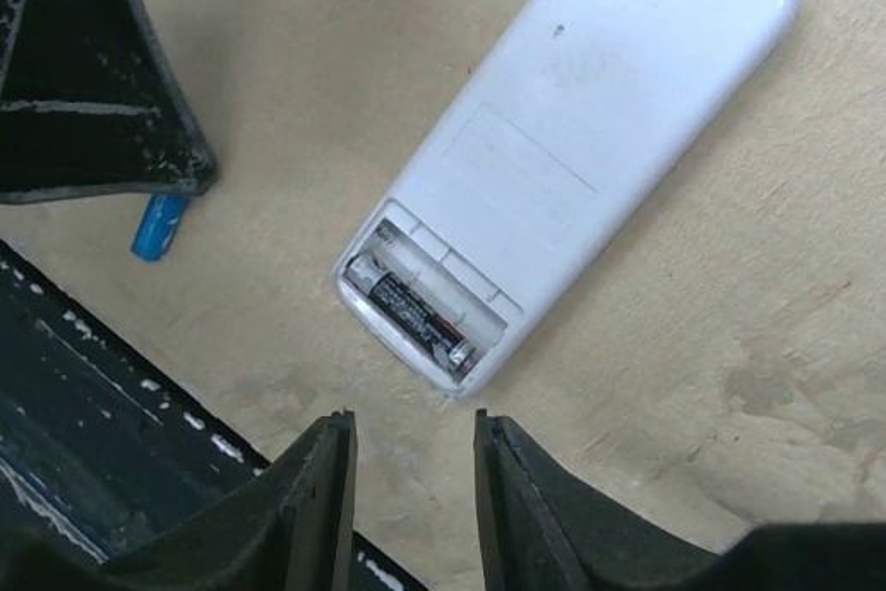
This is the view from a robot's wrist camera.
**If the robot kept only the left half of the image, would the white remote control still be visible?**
no

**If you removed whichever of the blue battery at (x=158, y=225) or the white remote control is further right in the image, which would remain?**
the blue battery

